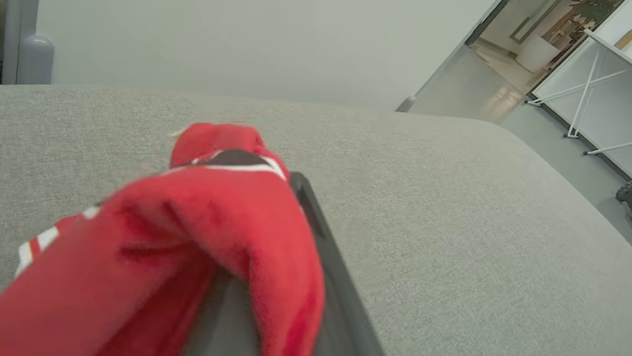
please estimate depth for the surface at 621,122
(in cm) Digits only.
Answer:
324
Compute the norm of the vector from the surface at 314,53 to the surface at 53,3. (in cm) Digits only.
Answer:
47
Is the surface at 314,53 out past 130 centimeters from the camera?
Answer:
no
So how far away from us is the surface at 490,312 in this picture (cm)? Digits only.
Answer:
35
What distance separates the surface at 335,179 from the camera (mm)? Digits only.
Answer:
362
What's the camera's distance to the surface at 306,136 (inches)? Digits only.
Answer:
15
